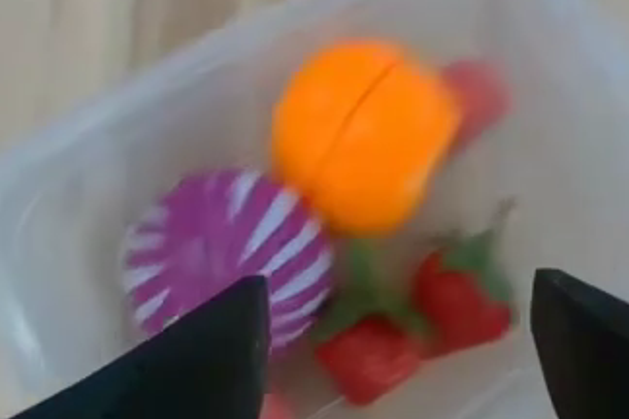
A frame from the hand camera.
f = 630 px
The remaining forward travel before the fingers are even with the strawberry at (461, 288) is 6.1 cm.
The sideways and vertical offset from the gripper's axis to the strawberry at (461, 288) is 2.4 cm right and 3.1 cm down.
